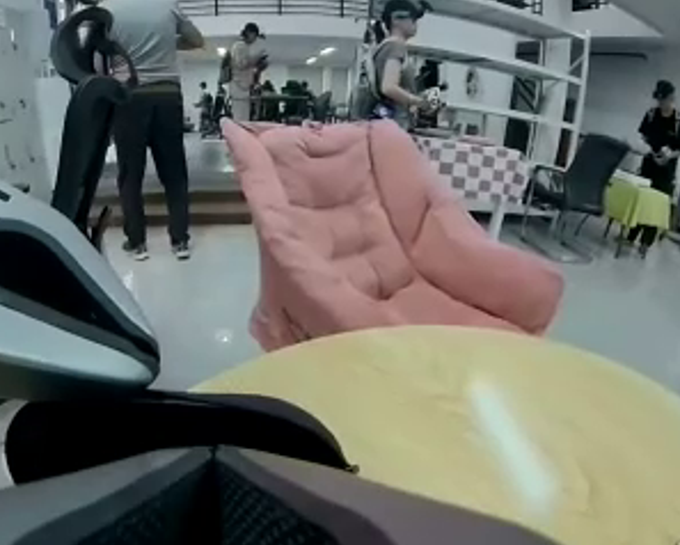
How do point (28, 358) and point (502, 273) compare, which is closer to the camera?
point (28, 358)

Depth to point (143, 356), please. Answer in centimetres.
11.8 centimeters

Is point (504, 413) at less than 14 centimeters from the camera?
no

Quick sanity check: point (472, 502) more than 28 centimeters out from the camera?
no

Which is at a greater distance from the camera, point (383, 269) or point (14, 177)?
point (14, 177)

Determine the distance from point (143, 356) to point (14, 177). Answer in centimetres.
295.5 centimeters

